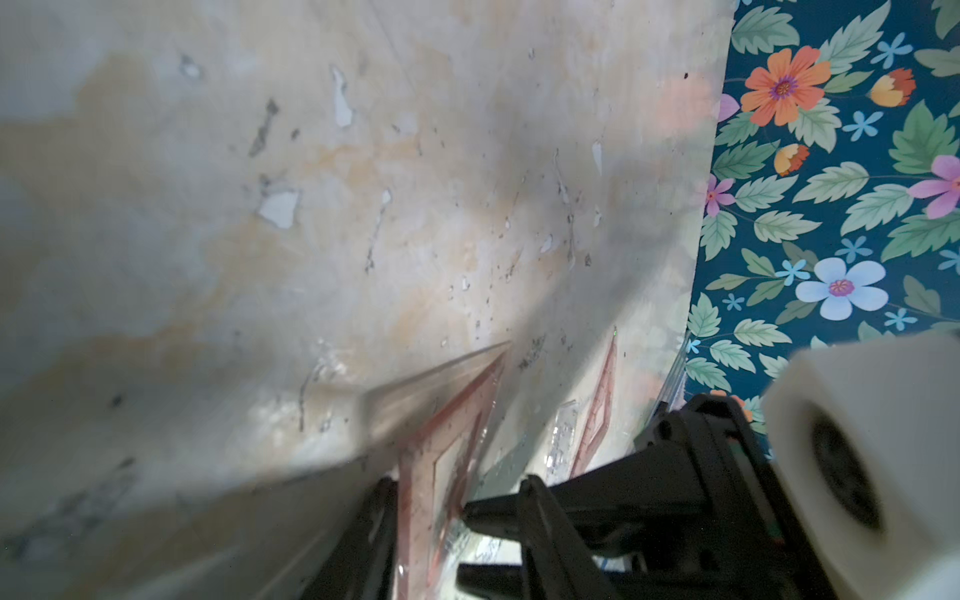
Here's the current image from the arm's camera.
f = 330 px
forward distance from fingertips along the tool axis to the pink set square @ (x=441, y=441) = 1.8 cm
